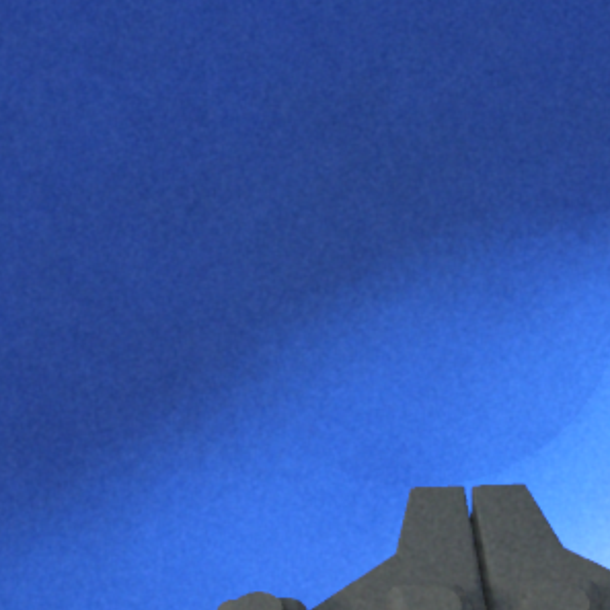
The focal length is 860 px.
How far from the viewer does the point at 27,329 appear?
11.5 cm

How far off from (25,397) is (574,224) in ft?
0.264

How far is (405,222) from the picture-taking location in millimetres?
124

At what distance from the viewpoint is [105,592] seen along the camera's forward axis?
127 millimetres

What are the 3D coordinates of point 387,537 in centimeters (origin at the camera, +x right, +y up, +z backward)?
(1.4, -4.0, -14.5)

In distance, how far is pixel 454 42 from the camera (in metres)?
0.110

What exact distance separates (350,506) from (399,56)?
0.073 m

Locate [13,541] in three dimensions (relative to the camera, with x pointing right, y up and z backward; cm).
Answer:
(-3.9, -3.2, -11.8)

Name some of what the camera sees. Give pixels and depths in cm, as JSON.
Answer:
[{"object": "bowl", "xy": [374, 243], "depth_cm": 12.5}]

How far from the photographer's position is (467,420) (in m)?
0.136

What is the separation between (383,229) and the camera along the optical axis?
12.4cm

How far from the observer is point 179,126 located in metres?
0.112

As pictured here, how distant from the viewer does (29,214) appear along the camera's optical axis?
107mm
